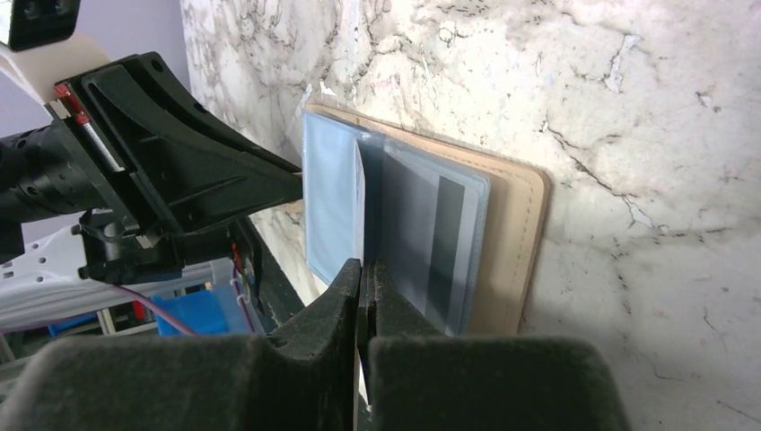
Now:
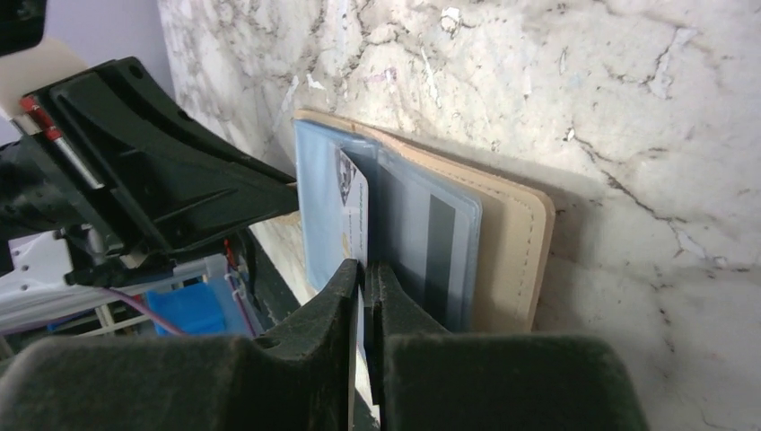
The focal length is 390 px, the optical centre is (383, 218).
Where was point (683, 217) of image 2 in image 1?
[634, 193]
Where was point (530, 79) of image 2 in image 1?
[513, 80]
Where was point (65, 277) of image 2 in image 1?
[80, 270]
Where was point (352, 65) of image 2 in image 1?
[361, 73]
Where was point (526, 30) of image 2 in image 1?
[509, 38]
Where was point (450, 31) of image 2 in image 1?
[447, 41]
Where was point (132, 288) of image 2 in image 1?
[141, 287]
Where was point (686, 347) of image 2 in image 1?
[640, 308]
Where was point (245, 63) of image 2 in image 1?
[262, 73]
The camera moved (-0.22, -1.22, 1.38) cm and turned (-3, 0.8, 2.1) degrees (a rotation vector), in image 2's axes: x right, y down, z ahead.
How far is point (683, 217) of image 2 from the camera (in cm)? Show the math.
Match in image 1: (634, 193)
Lens distortion: small
With the camera's turn undone = (634, 193) rotated by (3, -0.8, -2.1) degrees = (626, 164)
Shift in x = 626 - 683 = -57 px
Pixels from centre = 626 - 383 = 243 px
Depth = (focal length × move right - pixels from centre × move ahead) / shift = (390 × (-0.22) - 243 × 1.38) / (-57) = (-85.8 - 335.34) / (-57) = -421.14 / (-57) = 7.4 cm
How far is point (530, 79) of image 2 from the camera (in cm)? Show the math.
Match in image 1: (513, 80)
Lens distortion: small
With the camera's turn undone = (513, 80) rotated by (3, -0.8, -2.1) degrees = (504, 53)
Shift in x = 504 - 530 = -26 px
Pixels from centre = 504 - 383 = 121 px
Depth = (focal length × move right - pixels from centre × move ahead) / shift = (390 × (-0.22) - 121 × 1.38) / (-26) = (-85.8 - 166.98) / (-26) = -252.78 / (-26) = 9.7 cm
